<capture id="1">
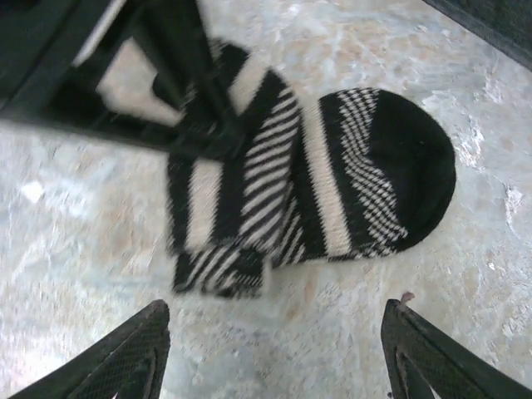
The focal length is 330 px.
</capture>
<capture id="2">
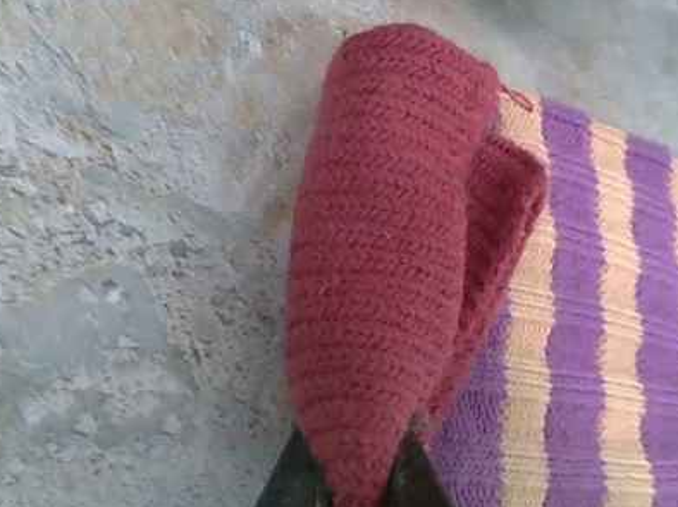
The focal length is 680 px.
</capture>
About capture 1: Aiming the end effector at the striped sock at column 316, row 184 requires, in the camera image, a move up.
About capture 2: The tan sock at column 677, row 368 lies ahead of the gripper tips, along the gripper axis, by 0.031 metres.
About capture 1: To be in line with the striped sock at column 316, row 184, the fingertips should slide 0.018 metres to the right.
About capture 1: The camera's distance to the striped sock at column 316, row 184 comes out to 0.148 metres.
